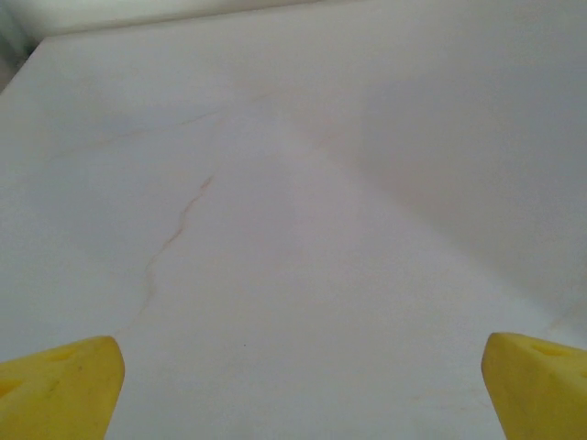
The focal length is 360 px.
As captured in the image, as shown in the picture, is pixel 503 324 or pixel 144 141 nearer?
pixel 503 324

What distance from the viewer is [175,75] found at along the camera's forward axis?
30.6 cm

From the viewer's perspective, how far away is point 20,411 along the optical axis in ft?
0.203

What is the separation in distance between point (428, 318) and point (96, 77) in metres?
0.333

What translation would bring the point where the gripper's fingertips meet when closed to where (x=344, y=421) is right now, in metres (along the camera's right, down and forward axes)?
(0.018, 0.044, 0.047)

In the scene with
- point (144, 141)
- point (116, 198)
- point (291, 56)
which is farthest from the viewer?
point (291, 56)

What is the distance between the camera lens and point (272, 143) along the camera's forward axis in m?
0.239

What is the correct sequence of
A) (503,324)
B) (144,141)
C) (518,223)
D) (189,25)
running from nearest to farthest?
(503,324) → (518,223) → (144,141) → (189,25)

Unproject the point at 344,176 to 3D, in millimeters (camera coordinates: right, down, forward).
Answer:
(30, -26, 214)

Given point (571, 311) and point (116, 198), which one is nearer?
point (571, 311)

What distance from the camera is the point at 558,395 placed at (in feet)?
0.221

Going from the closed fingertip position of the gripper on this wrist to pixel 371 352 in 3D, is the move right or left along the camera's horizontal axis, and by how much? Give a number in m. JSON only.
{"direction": "right", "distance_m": 0.032}

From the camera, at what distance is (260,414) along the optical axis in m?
0.145

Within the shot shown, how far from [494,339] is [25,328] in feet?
0.685

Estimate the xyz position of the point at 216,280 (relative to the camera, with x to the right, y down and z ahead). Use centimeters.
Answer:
(-3.9, 3.1, 18.4)

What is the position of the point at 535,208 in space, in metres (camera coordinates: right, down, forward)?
(0.125, -0.006, 0.186)

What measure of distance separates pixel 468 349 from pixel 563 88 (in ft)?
0.647

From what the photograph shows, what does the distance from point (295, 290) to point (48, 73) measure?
331 mm

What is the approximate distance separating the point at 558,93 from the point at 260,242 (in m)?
0.218

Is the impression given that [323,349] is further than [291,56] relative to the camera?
No

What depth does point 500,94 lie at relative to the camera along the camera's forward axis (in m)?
0.241

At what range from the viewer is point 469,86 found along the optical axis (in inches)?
9.82

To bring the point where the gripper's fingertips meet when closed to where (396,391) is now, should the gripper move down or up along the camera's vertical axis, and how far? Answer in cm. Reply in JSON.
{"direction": "down", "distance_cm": 3.4}

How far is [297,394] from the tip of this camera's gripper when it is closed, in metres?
0.066

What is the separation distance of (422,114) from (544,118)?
7.3cm

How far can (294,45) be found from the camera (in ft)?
1.020

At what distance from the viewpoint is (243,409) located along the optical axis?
147mm
